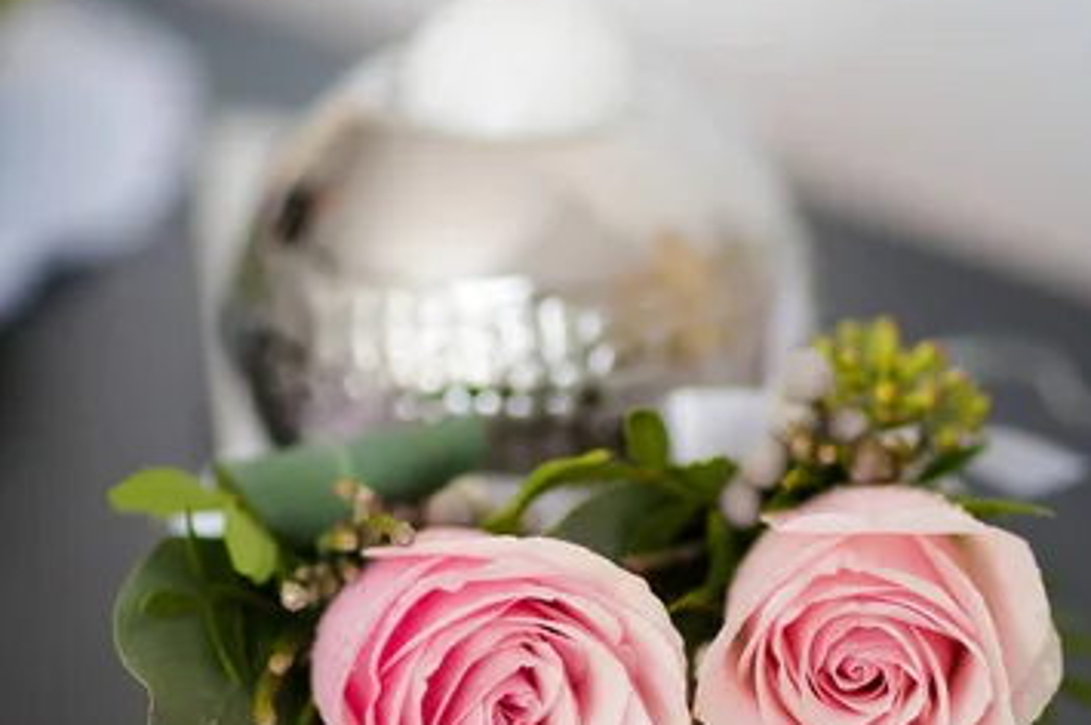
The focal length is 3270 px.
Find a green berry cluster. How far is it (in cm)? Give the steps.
Position in the image: (874, 413)
Edge pixels: (782, 425), (988, 397)
Apparent size = √((988 - 782)² + (425 - 397)²) = 208 px
Actual size ≈ 3.0 cm
Distance from the camera = focal length × actual size / apparent size = 3270 × 3.0 / 208 = 47.2 cm
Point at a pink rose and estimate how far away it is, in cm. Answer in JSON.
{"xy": [502, 692], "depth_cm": 42.4}
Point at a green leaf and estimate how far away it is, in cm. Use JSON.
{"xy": [201, 692], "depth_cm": 44.1}
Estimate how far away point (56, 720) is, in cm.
52.0
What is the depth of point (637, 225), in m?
0.55
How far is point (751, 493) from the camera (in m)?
0.46
